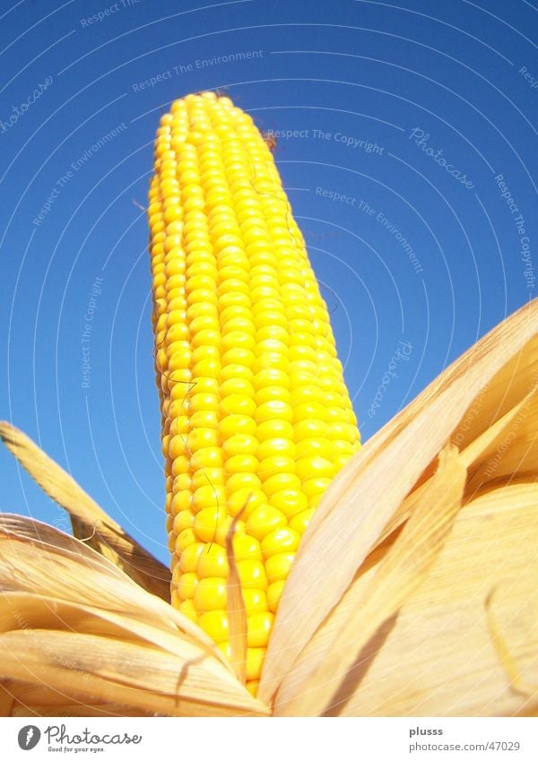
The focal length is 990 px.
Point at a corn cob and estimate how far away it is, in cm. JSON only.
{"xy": [238, 366], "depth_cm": 26.2}
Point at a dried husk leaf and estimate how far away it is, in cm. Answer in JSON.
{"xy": [379, 595], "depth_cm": 19.3}
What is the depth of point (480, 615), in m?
0.192
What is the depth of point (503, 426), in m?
0.212
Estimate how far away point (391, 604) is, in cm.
19.2
